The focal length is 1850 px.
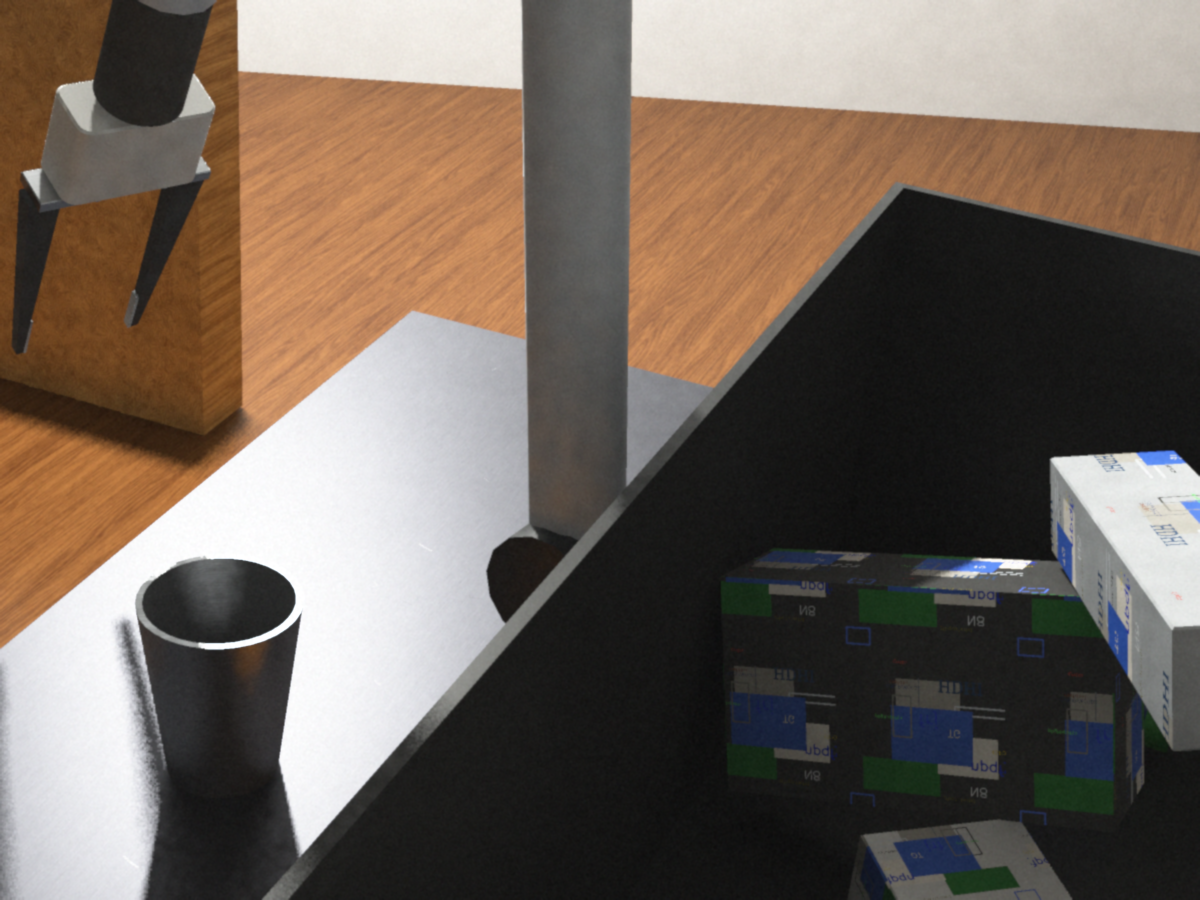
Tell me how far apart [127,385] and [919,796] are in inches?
72.65

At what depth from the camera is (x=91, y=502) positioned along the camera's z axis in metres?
2.24

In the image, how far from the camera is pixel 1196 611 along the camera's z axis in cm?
55.4

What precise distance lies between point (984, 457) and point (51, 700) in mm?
467

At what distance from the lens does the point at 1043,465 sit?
925 millimetres

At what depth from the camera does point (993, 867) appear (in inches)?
27.30

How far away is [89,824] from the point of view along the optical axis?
77.9 cm

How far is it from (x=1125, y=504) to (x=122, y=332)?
74.44 inches

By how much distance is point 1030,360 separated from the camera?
90.4 centimetres

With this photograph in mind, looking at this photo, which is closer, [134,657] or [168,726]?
[168,726]

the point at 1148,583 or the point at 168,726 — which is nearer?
the point at 1148,583

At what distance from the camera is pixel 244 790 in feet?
2.63

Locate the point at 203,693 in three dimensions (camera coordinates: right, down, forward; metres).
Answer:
(-0.163, 0.100, 0.763)

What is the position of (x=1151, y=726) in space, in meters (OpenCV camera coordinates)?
(0.251, 0.126, 0.844)

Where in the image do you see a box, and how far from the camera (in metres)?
[926,688], 0.723 metres

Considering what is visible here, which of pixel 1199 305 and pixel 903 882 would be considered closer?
pixel 903 882

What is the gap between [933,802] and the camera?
72.9 centimetres

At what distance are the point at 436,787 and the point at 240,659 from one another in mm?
258
